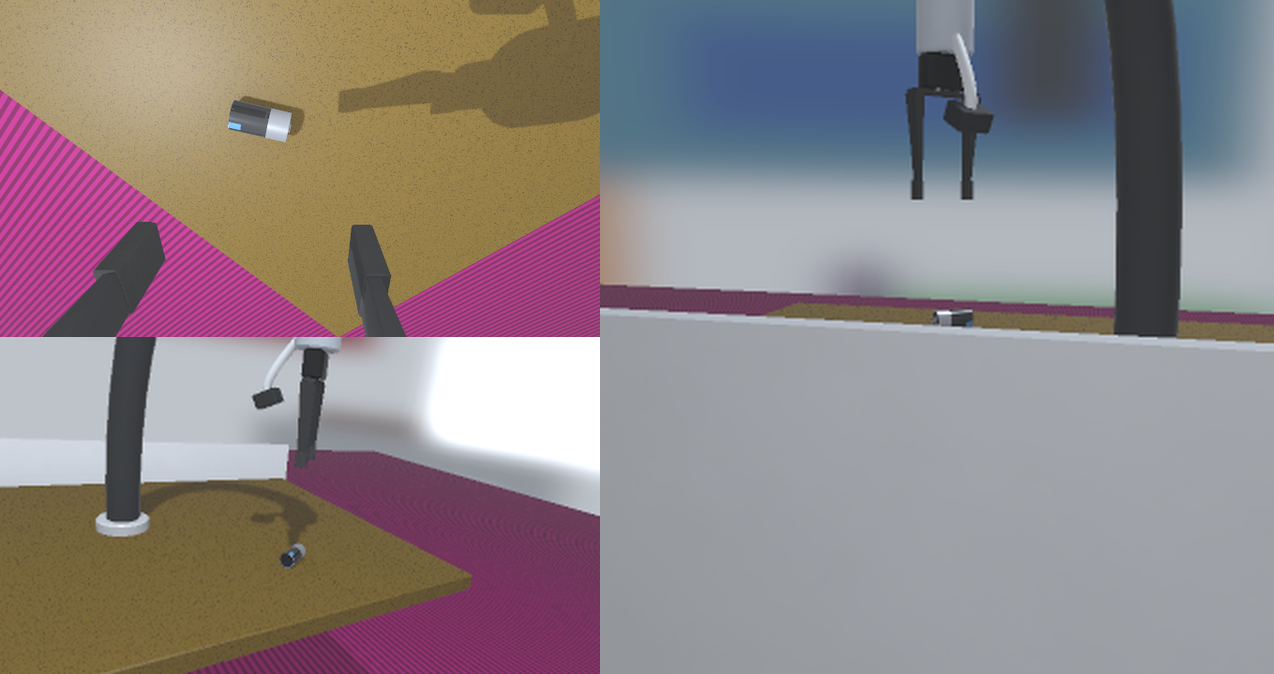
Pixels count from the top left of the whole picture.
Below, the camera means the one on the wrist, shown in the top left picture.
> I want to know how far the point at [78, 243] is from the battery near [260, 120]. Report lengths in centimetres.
about 132.4 centimetres
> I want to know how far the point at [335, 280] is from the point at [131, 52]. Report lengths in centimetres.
about 31.9 centimetres
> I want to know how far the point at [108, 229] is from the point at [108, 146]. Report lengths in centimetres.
about 106.1 centimetres
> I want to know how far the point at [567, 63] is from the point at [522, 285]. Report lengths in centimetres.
about 139.2 centimetres
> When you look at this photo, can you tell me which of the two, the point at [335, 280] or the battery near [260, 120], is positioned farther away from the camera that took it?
the point at [335, 280]
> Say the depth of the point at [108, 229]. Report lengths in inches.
about 44.2 inches
